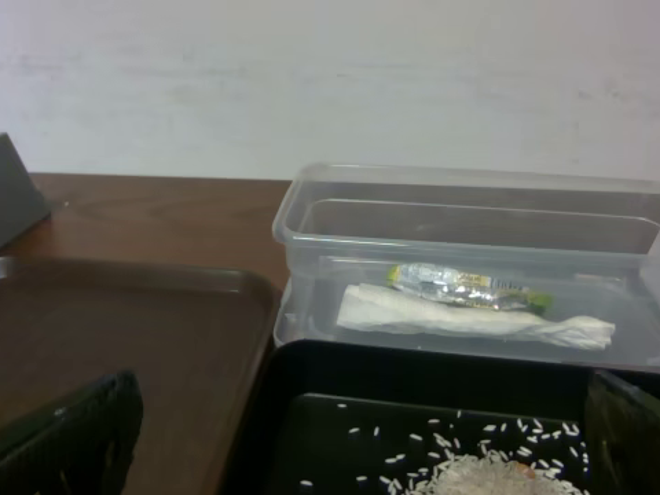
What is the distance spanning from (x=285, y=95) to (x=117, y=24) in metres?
0.211

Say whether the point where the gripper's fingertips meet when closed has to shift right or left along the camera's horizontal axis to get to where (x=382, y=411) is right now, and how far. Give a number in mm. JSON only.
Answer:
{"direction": "right", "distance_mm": 30}

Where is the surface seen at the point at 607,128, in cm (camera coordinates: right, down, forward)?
(36.1, -15.5, 55.8)

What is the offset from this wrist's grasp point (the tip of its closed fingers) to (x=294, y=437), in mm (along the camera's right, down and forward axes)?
(-26, 82, 180)

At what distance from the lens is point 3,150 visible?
1.553 feet

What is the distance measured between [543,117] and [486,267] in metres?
0.338

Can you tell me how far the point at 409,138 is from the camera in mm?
584

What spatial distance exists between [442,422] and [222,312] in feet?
0.644

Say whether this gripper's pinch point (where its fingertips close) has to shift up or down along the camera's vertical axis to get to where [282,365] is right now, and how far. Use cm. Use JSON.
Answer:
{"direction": "down", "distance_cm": 4.1}

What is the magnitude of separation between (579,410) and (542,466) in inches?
1.92

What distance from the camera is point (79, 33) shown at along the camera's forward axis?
0.549m

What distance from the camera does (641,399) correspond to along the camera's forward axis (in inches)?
2.97

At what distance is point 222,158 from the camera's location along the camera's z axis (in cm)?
61.9

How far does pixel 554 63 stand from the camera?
1.717 ft

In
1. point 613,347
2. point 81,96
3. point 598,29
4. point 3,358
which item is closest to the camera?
point 613,347

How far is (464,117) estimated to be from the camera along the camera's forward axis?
1.853ft

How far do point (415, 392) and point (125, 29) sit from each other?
529mm

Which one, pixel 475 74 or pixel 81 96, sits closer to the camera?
pixel 475 74

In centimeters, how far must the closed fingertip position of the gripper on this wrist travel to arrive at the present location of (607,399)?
5.0

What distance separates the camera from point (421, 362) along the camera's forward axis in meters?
0.283

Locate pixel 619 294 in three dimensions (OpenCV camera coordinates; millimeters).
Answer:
(259, 43, 383)

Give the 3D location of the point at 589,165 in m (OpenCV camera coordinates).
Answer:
(0.353, -0.111, 0.584)

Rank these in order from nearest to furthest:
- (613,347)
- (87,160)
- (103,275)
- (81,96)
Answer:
(613,347), (103,275), (81,96), (87,160)

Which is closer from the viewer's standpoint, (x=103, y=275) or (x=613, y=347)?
(x=613, y=347)

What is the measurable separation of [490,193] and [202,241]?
11.70 inches

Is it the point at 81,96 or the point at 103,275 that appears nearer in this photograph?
the point at 103,275

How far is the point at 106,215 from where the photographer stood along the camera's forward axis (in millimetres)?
540
